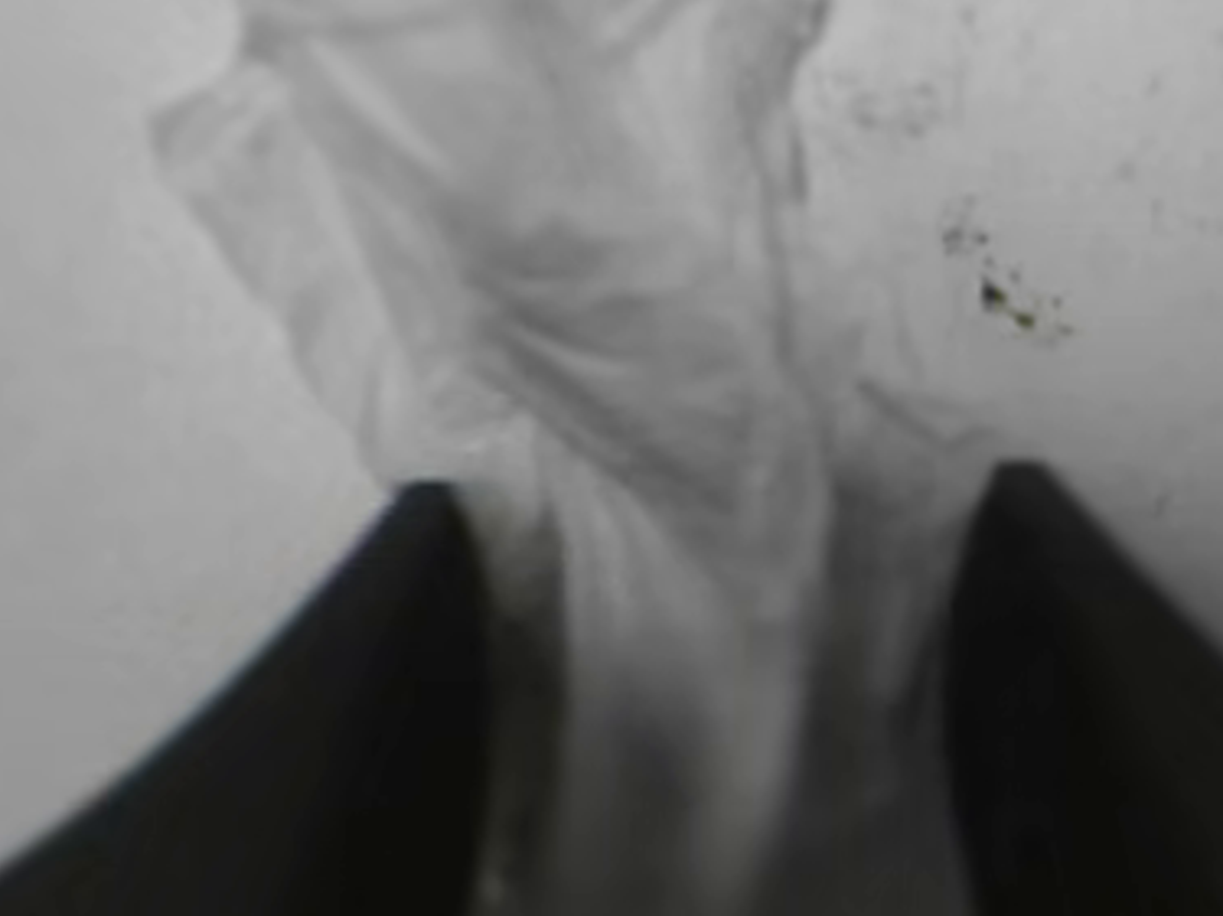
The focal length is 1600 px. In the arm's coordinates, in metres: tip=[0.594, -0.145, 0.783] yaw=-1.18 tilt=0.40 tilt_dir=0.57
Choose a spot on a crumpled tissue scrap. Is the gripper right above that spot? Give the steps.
Crumpled tissue scrap: at (559, 369)
Going straight down, the gripper lands at: (725, 615)
Offset right in the picture ≈ -0.010 m
Offset up in the picture ≈ 0.020 m
Picture right, in the arm's axes = (cos(yaw), sin(yaw)) = (cos(-1.18), sin(-1.18)) = (0.381, -0.925)
Picture up, in the arm's axes = (-sin(yaw), cos(yaw)) = (0.925, 0.381)
Move = offset right × picture right + offset up × picture up = -0.010 × (0.381, -0.925) + 0.020 × (0.925, 0.381) = (0.015, 0.017) m
Goal = tip + move = (0.594, -0.145) + (0.015, 0.017) = (0.609, -0.128) m
Distance to move = √(0.015² + 0.017²) = 0.023 m
Lined up (within 0.02 m)? 0.023 ≥ 0.02, so no
